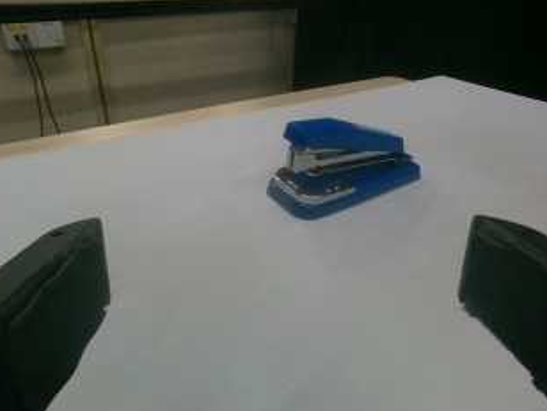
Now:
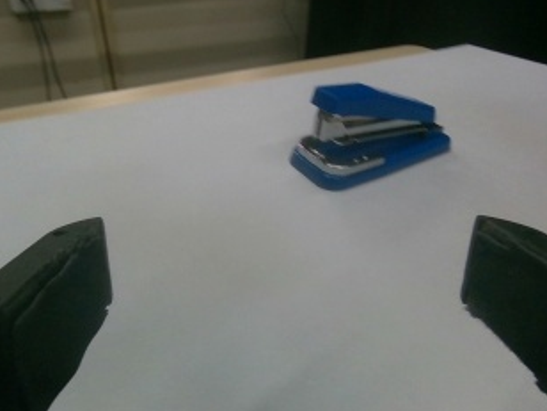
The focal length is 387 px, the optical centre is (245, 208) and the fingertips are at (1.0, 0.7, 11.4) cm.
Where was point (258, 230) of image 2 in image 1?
[235, 258]
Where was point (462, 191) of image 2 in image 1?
[432, 216]
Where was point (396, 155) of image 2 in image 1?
[367, 184]
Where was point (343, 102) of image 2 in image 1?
[313, 136]
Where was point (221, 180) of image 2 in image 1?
[201, 211]
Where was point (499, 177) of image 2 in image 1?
[467, 202]
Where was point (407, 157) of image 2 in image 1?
[377, 186]
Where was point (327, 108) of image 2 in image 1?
[298, 142]
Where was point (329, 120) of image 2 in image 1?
[300, 153]
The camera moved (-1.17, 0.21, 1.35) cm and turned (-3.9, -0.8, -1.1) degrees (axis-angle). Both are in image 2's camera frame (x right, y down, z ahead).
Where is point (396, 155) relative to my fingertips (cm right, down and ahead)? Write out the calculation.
Match in image 1: (367, 184)
Lens distortion: small
Corrected for the turn = (367, 184) rotated by (3.9, 0.8, 1.1) degrees = (374, 160)
Shift in x = 374 - 396 = -22 px
Pixels from centre = 374 - 245 = 129 px
Depth = (focal length * move right - pixels from centre * move ahead) / shift = (387 * (-1.17) - 129 * 1.35) / (-22) = (-452.79 - 174.15) / (-22) = -626.94 / (-22) = 28.5 cm
Right of the camera = (x - centre x) * depth / focal length = (396 - 245) * 28.5 / 387 = 11.1 cm
Down from the camera = (y - centre y) * depth / focal length = (155 - 208) * 28.5 / 387 = -3.9 cm
Offset = (right, down, depth) - fingertips = (11.1, -3.9, 28.5) - (1.0, 0.7, 11.4) = (10.1, -4.6, 17.1) cm
Is that point where the fingertips would close? no
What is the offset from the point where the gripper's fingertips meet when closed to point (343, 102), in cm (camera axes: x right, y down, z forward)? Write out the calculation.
Match in image 1: (313, 136)
Lens distortion: small
Corrected for the turn = (313, 136) rotated by (3.9, 0.8, 1.1) degrees = (321, 110)
Shift in x = 321 - 343 = -22 px
Pixels from centre = 321 - 245 = 76 px
Depth = (focal length * move right - pixels from centre * move ahead) / shift = (387 * (-1.17) - 76 * 1.35) / (-22) = (-452.79 - 102.6) / (-22) = -555.39 / (-22) = 25.2 cm
Right of the camera = (x - centre x) * depth / focal length = (343 - 245) * 25.2 / 387 = 6.4 cm
Down from the camera = (y - centre y) * depth / focal length = (102 - 208) * 25.2 / 387 = -6.9 cm
Offset = (right, down, depth) - fingertips = (6.4, -6.9, 25.2) - (1.0, 0.7, 11.4) = (5.4, -7.6, 13.8) cm
Is that point where the fingertips would close? no
